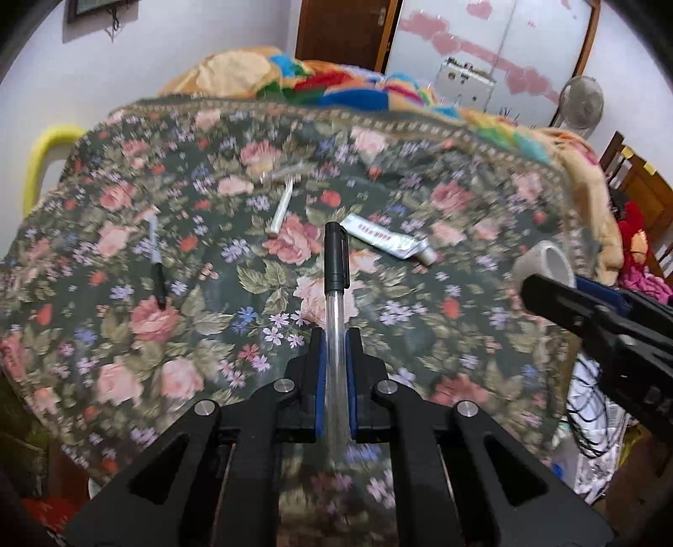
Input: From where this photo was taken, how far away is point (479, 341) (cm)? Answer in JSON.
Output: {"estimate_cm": 20.7}
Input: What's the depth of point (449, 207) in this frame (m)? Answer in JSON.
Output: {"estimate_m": 0.312}
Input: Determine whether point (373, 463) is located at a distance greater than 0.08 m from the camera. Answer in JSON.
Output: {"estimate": true}
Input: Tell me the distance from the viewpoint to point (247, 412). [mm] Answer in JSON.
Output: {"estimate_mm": 65}
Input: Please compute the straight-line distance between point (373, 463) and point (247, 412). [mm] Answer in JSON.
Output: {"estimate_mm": 128}
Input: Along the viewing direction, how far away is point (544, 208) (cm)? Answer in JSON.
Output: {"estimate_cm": 29.1}
